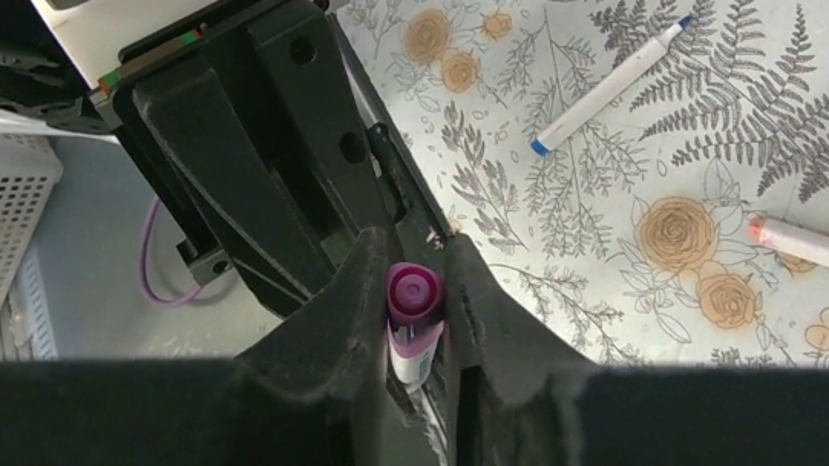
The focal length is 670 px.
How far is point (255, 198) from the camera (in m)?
0.187
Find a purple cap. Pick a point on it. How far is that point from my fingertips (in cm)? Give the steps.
Where the fingertips would meet: at (418, 240), depth ≈ 14.9 cm
Purple cap: at (414, 292), depth ≈ 12.6 cm
Ahead = object depth - fingertip depth = 12.6 - 14.9 = -2.3 cm
Right of the fingertips ≈ -0.1 cm
Down from the fingertips ≈ 0.7 cm
Total distance = √(ahead² + right² + down²) = √((-2.3)² + (-0.1)² + 0.7²) = 2.4 cm
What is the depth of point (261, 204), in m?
0.187
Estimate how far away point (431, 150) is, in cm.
45.0
